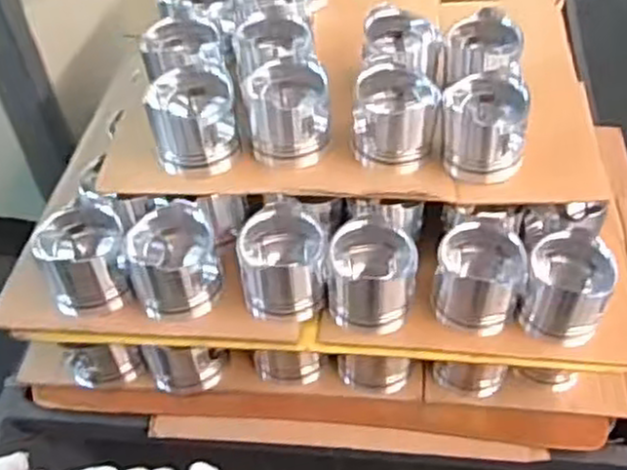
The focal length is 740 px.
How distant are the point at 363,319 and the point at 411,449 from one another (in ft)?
0.571

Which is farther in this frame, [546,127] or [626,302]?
[546,127]

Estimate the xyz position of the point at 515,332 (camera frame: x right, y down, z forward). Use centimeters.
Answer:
(21.4, 10.4, 76.6)

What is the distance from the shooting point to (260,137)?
0.780 meters

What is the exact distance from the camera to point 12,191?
1.927m

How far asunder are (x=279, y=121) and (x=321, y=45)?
0.932ft

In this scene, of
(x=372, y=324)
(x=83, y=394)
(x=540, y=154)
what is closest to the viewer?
(x=372, y=324)

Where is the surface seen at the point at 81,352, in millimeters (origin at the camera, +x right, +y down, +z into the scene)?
(-250, 127, 825)

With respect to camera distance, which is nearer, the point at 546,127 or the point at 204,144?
the point at 204,144

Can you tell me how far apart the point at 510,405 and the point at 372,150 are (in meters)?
0.330

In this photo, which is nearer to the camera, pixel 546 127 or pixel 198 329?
pixel 198 329

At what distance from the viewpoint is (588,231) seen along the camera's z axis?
28.71 inches

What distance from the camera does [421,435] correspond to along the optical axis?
811 mm

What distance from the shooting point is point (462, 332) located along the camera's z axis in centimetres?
77.4

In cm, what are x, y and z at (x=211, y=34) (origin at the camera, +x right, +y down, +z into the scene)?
(-11.5, -22.7, 86.0)

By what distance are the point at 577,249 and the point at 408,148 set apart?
8.09 inches

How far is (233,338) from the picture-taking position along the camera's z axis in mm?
783

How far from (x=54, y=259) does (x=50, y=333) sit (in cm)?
8.2

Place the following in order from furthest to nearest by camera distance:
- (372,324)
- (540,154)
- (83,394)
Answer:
(540,154) → (83,394) → (372,324)

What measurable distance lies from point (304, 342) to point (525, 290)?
0.232 m

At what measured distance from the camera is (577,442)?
777 mm

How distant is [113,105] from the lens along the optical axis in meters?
1.052

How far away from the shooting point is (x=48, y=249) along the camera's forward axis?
0.781 meters
